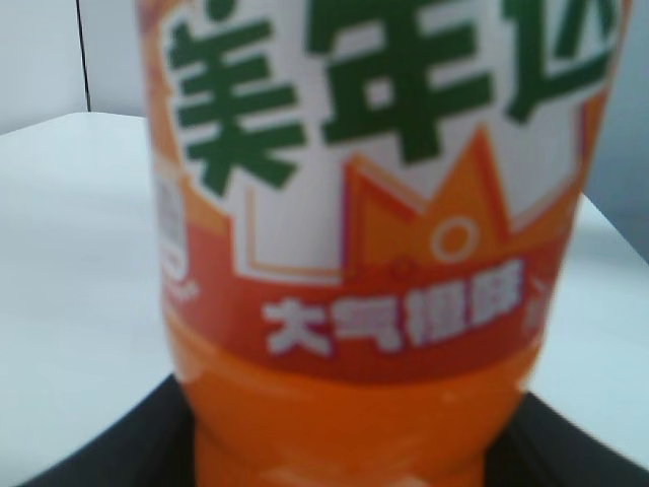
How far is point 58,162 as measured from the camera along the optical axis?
0.442m

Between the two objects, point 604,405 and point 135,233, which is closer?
point 604,405

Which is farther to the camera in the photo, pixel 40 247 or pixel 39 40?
pixel 39 40

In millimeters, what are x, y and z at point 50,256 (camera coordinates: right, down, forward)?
(-166, 18, 304)

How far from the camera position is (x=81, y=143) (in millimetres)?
492

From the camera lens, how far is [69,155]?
0.459 metres

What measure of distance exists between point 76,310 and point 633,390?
268mm

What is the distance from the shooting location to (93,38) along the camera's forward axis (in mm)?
580

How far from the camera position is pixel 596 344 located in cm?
25.2

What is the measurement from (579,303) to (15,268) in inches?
12.70

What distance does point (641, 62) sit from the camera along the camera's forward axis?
19.20 inches

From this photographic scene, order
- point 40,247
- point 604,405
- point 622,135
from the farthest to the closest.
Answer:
point 622,135, point 40,247, point 604,405

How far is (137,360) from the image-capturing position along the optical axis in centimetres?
23.0

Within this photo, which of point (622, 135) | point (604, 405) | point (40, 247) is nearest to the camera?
point (604, 405)

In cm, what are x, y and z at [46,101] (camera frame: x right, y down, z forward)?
(-31.5, -14.1, 57.0)

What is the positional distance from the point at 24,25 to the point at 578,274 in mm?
570

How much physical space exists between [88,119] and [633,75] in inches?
22.65

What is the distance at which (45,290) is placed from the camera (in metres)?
0.272

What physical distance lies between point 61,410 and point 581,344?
0.784 feet

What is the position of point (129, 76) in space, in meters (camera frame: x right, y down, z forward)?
(-0.230, -0.177, 0.591)

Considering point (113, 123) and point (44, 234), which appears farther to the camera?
point (113, 123)

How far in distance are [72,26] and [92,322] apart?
17.93 inches

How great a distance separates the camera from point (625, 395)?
8.65 inches
